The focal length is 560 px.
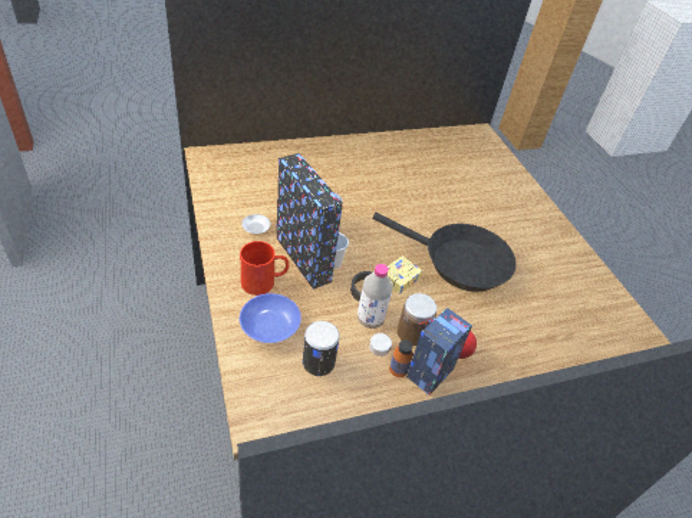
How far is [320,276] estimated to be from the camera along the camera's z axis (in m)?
1.40

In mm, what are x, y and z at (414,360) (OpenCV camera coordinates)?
(147, 219, 1222)

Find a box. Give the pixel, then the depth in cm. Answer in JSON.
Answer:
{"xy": [404, 274], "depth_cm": 144.8}

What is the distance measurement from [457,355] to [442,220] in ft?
1.77

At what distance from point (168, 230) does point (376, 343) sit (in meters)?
1.46

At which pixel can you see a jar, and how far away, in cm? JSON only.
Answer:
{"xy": [415, 317], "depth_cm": 126.2}

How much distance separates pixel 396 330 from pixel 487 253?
403 mm

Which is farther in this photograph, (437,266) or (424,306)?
(437,266)

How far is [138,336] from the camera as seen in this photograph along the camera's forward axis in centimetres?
205.7

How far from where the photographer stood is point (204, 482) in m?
1.73

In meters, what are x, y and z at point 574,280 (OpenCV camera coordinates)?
(0.630, 0.059, 1.546)

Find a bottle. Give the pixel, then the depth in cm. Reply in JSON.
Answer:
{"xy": [401, 359], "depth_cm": 122.5}

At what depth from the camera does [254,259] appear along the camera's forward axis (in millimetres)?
1408

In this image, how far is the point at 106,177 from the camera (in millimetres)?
2636

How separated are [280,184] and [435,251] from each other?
47.7 cm

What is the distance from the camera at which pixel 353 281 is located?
142.2 centimetres

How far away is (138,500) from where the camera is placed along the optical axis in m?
1.68

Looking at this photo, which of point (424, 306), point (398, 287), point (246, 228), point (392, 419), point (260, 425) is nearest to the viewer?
point (392, 419)

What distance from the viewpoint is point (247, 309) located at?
1.33 m
